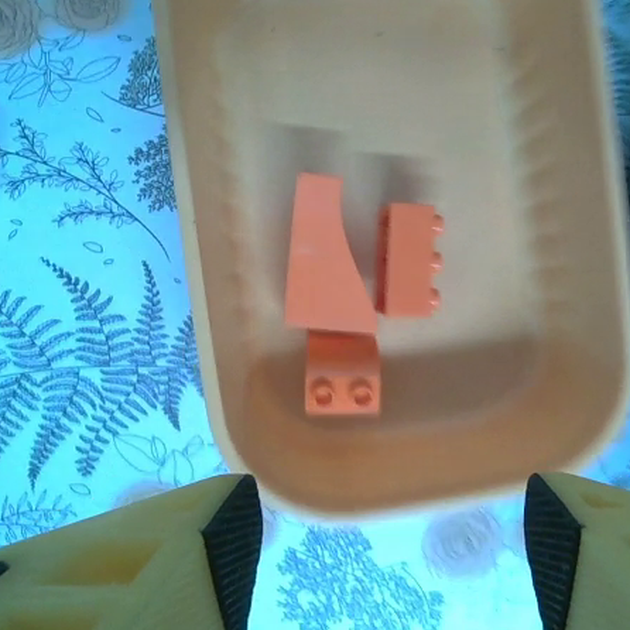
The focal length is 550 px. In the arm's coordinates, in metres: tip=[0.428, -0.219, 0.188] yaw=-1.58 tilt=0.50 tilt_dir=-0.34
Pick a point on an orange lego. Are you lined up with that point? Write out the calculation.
Orange lego: pixel (328, 300)
Spot straight below the gripper: (332, 386)
Gap right in the image ≈ -0.001 m
Gap up in the image ≈ 0.036 m
Image right, in the arm's axes = (cos(yaw), sin(yaw)) = (cos(-1.58), sin(-1.58)) = (-0.009, -1.000)
Image up, in the arm's axes = (-sin(yaw), cos(yaw)) = (1.000, -0.009)
Move = gap right × image right + gap up × image up = -0.001 × (-0.009, -1.000) + 0.036 × (1.000, -0.009) = (0.036, 0.001) m
New position = tip + move = (0.428, -0.219) + (0.036, 0.001) = (0.464, -0.218) m
Length of the move = √(0.036² + 0.001²) = 0.036 m
Lined up (within 0.02 m)? 0.036 ≥ 0.02, so no
